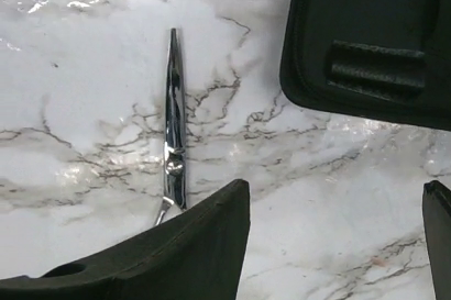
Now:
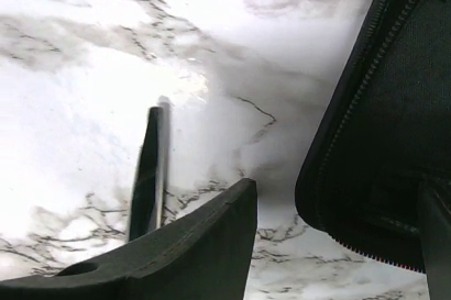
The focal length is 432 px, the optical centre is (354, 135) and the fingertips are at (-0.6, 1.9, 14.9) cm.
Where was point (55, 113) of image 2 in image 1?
[108, 46]
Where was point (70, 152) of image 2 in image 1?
[119, 73]
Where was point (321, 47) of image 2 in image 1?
out of view
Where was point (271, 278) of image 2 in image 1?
[266, 153]
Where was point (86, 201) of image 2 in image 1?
[132, 110]
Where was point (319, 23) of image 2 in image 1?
out of view
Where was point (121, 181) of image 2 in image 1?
[155, 91]
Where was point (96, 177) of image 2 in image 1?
[138, 90]
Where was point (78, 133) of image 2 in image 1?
[124, 59]
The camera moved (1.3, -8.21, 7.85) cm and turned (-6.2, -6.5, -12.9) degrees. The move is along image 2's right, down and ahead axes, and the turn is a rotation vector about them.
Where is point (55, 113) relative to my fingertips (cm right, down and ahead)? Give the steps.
In image 1: (108, 46)
Lens distortion: small
Without the rotation = (108, 46) rotated by (6.2, 6.5, 12.9) degrees = (192, -45)
Shift in y = -45 − 113 = -158 px
Pixels from centre = -45 − 135 = -180 px
Depth = (focal length × move down − pixels from centre × move ahead) ÷ shift = (432 × (-8.21) − (-180) × 7.85) ÷ (-158) = (-3546.72 − (-1413)) ÷ (-158) = -2133.72 ÷ (-158) = 13.5 cm
Right of the camera ≈ -9.5 cm
Down from the camera ≈ -0.7 cm
From the fingertips = (right, down, depth) − fingertips = (-9.5, -0.7, 13.5) − (-0.6, 1.9, 14.9) = (-8.9, -2.6, -1.4) cm
Between the fingers? no
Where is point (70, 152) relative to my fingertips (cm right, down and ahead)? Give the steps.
In image 1: (119, 73)
Lens distortion: small
Without the rotation = (119, 73) rotated by (6.2, 6.5, 12.9) degrees = (197, -16)
Shift in y = -16 − 152 = -168 px
Pixels from centre = -16 − 135 = -151 px
Depth = (focal length × move down − pixels from centre × move ahead) ÷ shift = (432 × (-8.21) − (-151) × 7.85) ÷ (-168) = (-3546.72 − (-1185.35)) ÷ (-168) = -2361.37 ÷ (-168) = 14.1 cm
Right of the camera = (x − centre x) × depth ÷ focal length = (70 − 354) × 14.1 ÷ 432 = -9.3 cm
Down from the camera = (y − centre y) × depth ÷ focal length = (152 − 135) × 14.1 ÷ 432 = 0.6 cm
From the fingertips = (right, down, depth) − fingertips = (-9.3, 0.6, 14.1) − (-0.6, 1.9, 14.9) = (-8.7, -1.3, -0.8) cm
Between the fingers? no
